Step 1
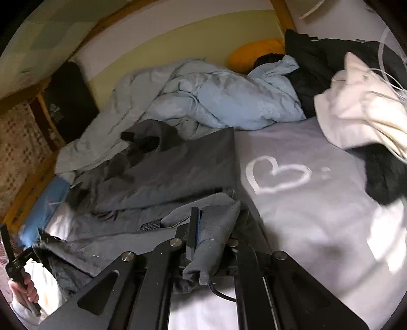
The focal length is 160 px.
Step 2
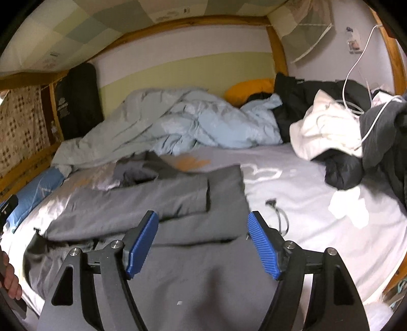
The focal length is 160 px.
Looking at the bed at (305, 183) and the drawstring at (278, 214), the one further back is the bed.
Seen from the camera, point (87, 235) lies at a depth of 26.3 centimeters.
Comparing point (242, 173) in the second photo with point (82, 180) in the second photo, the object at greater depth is point (82, 180) in the second photo.
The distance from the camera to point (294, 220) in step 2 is 23.5 centimeters.
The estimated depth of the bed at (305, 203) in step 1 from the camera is 20.9 centimeters.
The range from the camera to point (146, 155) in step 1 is 50.0 centimeters.
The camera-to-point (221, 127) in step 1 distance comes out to 52.6 centimeters.
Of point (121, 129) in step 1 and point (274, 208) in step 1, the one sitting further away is point (121, 129) in step 1.
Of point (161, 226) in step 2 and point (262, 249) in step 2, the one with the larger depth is point (161, 226) in step 2.
